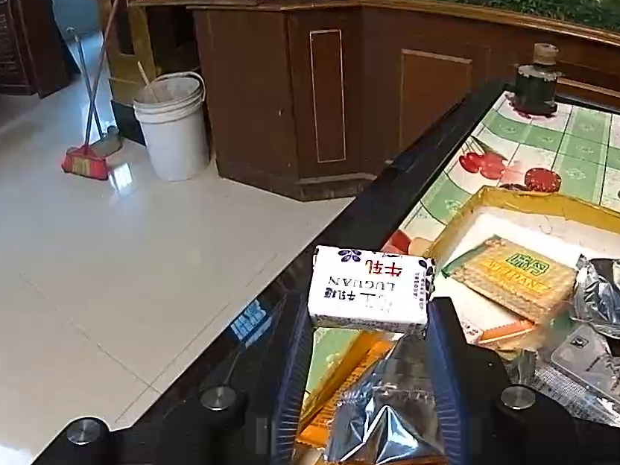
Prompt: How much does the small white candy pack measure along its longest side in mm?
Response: 31

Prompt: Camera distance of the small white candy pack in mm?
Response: 117

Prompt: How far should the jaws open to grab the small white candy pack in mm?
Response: 21

